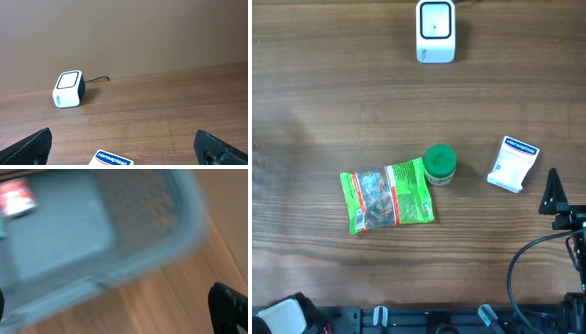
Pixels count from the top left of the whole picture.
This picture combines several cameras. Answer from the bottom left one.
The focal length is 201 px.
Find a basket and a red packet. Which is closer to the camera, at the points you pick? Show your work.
Basket: pixel (168, 218), depth ≈ 30.3 cm
Red packet: pixel (14, 197), depth ≈ 41.5 cm
Compare the depths: 30.3 < 41.5
Closer to the camera: basket
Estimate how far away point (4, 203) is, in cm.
41.2
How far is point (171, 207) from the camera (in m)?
0.295
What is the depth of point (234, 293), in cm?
7.8
